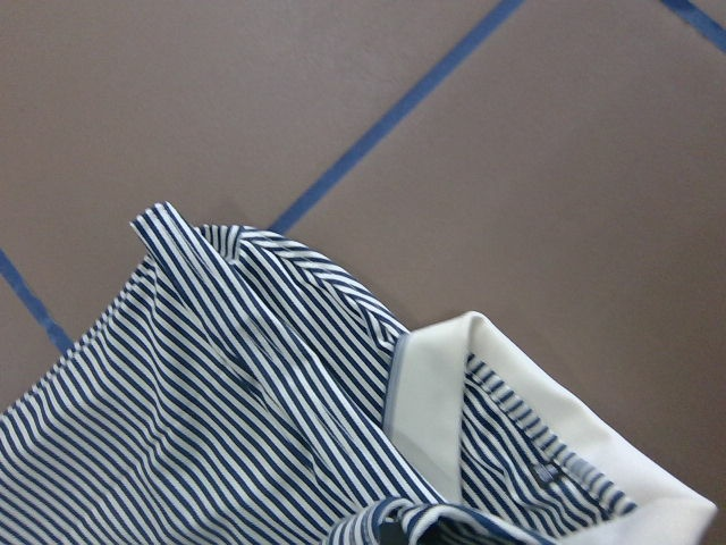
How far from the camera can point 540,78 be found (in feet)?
0.972

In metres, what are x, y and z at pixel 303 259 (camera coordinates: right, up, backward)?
(-0.035, 0.006, -0.298)

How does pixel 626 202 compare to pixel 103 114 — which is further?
pixel 103 114

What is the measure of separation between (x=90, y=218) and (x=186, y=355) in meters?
0.117

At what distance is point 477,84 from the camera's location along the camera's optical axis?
0.302 meters

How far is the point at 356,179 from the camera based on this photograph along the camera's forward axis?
0.307 m

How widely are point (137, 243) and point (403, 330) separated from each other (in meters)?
0.174

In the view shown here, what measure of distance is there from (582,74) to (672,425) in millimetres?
192

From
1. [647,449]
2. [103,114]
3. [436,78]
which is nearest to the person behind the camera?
[647,449]

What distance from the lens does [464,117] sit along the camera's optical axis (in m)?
0.301

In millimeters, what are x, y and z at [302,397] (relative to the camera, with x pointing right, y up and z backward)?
(-33, -67, -278)

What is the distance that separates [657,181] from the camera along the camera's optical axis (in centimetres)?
27.9

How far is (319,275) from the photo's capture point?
293 millimetres

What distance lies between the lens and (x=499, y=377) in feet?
0.877

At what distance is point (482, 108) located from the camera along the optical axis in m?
0.300

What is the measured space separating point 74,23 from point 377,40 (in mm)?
211

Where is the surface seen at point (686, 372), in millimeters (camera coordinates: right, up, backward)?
(163, -52, -264)

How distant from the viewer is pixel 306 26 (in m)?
0.326

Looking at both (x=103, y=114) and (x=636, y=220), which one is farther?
(x=103, y=114)

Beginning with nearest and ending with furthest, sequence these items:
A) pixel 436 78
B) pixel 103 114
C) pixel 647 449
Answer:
pixel 647 449 < pixel 436 78 < pixel 103 114

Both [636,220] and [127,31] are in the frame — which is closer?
[636,220]

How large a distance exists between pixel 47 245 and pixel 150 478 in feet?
0.532

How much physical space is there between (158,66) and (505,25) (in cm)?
21.9
